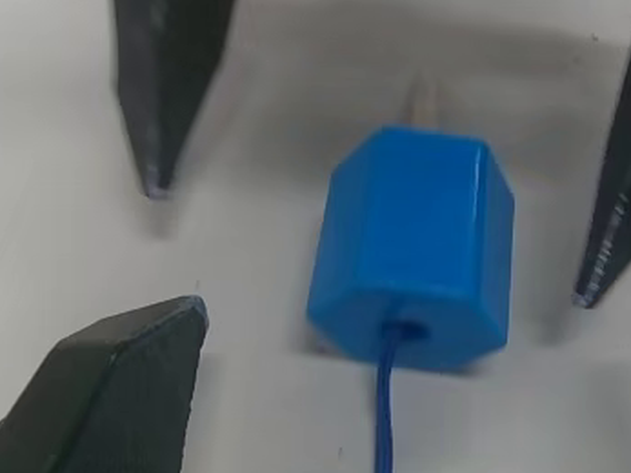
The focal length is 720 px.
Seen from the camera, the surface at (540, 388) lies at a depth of 11.9 centimetres.
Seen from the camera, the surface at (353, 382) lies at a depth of 12.1 centimetres.
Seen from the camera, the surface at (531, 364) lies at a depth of 12.1 centimetres.
